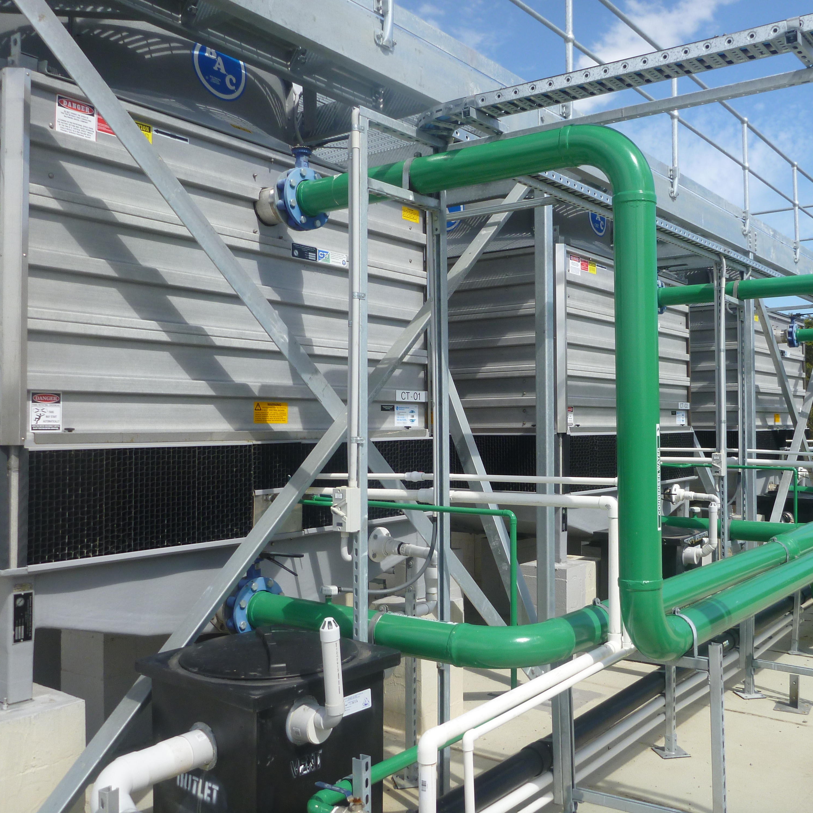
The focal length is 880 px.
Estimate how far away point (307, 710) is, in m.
2.627
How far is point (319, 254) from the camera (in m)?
4.565
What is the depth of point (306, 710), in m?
2.627
